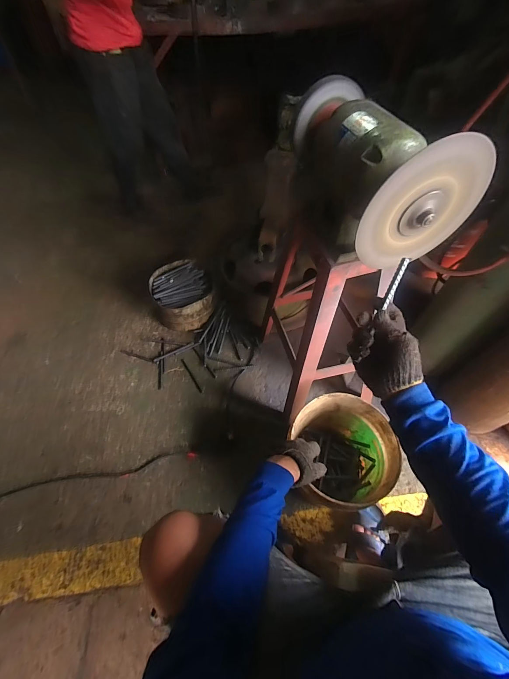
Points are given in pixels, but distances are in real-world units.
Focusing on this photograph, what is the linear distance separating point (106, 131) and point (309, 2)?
1.574 m

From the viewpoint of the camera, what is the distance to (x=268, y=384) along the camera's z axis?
1.197 m

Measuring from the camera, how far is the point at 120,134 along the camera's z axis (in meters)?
1.470

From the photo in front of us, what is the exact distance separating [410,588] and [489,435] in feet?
3.000

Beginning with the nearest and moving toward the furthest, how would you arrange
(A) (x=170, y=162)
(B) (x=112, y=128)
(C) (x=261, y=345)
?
(C) (x=261, y=345) → (B) (x=112, y=128) → (A) (x=170, y=162)

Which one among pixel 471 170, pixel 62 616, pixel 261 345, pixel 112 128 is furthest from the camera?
pixel 112 128

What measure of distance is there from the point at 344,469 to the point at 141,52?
205.1cm

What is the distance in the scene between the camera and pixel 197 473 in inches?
39.51

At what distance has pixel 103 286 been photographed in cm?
161.7

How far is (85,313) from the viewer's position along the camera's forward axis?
4.843 feet

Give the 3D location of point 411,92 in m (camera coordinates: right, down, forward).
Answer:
(0.758, -1.190, 1.387)

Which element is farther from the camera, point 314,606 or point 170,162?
point 170,162

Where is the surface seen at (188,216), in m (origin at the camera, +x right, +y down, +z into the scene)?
(-0.425, -0.787, 1.845)

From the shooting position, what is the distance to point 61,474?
0.983m

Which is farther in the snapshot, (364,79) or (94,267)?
(364,79)

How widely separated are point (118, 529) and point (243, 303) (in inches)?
36.79

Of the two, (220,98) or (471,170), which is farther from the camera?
(220,98)

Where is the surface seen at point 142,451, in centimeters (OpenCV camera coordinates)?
(-40.7, 40.7, 104.2)

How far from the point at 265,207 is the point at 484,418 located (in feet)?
3.487

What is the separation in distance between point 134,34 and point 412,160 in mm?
1685

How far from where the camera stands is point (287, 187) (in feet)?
3.444

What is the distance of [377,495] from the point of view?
2.420 feet

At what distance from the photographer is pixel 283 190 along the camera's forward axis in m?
1.050
